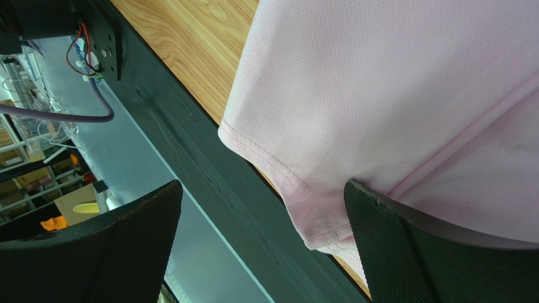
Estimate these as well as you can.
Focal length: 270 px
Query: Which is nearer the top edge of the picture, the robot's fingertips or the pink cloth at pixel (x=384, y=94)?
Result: the pink cloth at pixel (x=384, y=94)
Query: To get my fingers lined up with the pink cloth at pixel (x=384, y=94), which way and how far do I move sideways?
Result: 2.1 inches to the right
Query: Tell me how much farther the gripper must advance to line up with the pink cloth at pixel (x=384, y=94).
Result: roughly 0.5 inches
